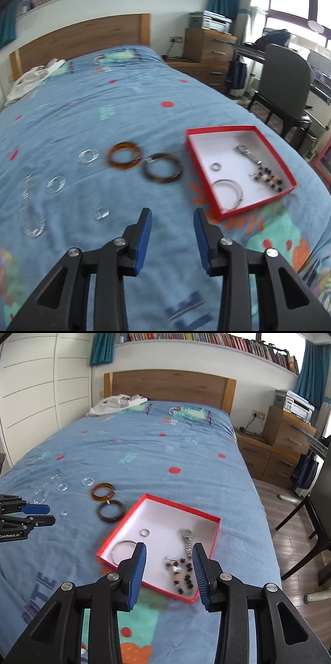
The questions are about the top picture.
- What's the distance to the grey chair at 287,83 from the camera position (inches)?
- 26.0 in
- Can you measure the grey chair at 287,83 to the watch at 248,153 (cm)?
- 80.7 cm
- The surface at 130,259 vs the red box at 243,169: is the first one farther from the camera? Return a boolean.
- False
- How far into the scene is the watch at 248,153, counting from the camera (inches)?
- 13.8 in
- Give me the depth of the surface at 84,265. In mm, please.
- 61 mm
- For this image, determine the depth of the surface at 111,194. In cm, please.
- 26.6 cm
